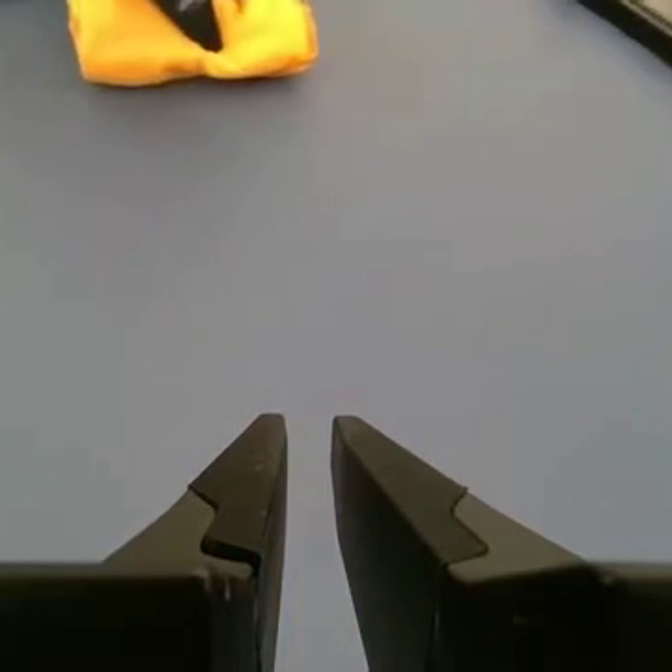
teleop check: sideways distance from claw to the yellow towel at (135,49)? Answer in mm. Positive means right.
-85
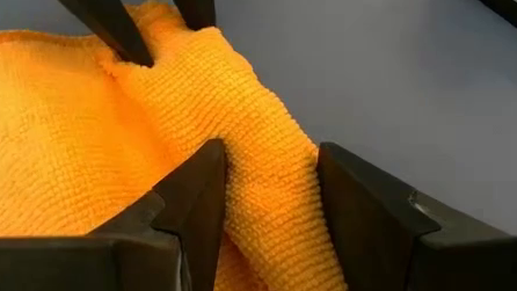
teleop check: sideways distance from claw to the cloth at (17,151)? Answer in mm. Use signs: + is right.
-81
